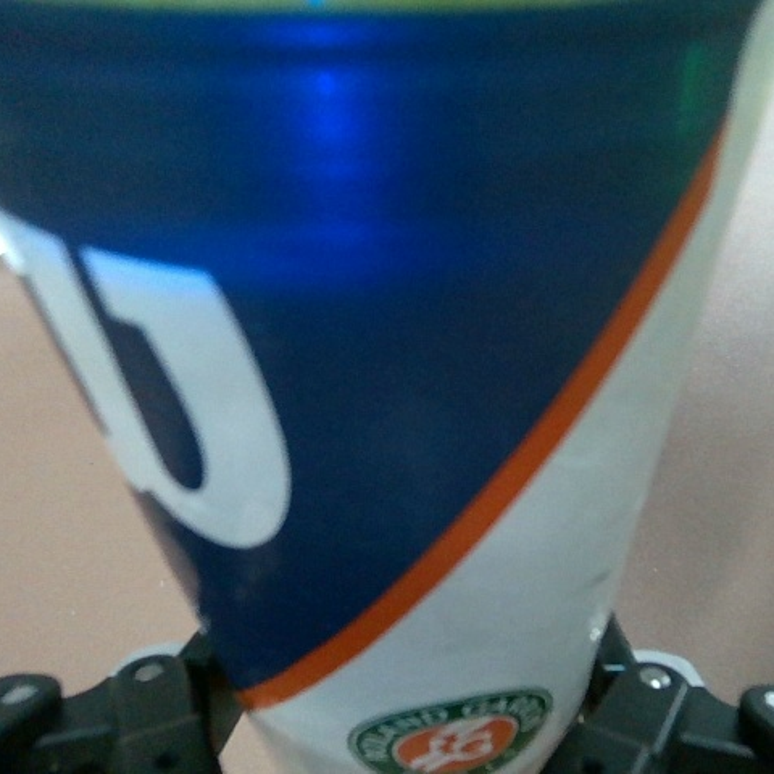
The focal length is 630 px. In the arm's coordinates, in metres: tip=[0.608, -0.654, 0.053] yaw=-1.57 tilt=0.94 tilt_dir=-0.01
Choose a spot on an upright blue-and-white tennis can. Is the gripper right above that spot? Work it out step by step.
Upright blue-and-white tennis can: at (423, 402)
Spot straight below the gripper: (427, 711)
Error right in the picture: about 0.007 m
Error up in the picture: about -0.034 m, after correcting for the viewing angle (in raw pixels, the point is above the landing spot)
Picture right, in the arm's axes = (cos(yaw), sin(yaw)) = (cos(-1.57), sin(-1.57)) = (0.001, -1.000)
Picture up, in the arm's axes = (-sin(yaw), cos(yaw)) = (1.000, 0.001)
Move = error right * picture right + error up * picture up = 0.007 * (0.001, -1.000) + (-0.034) * (1.000, 0.001) = (-0.034, -0.007) m
Goal = tip + move = (0.608, -0.654) + (-0.034, -0.007) = (0.574, -0.661) m
Length of the move = sqrt((-0.034)^2 + (-0.007)^2) = 0.035 m
Lined up (within 0.02 m)? 0.035 >= 0.02, so no
